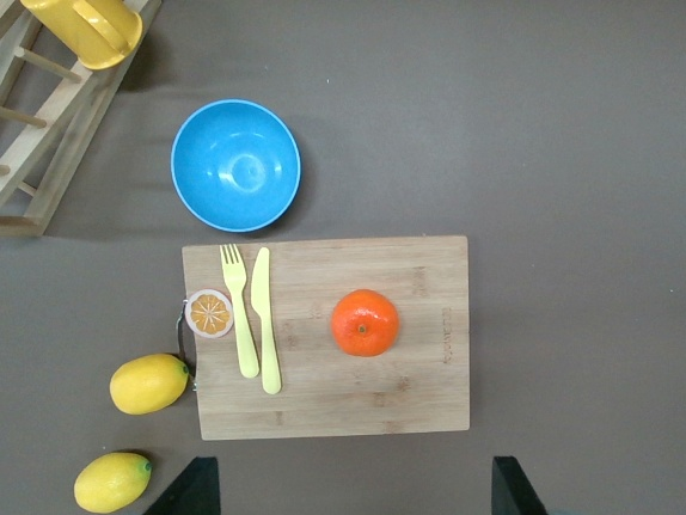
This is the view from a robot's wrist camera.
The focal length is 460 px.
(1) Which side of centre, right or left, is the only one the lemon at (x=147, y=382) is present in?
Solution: left
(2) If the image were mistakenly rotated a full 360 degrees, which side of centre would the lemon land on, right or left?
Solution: left
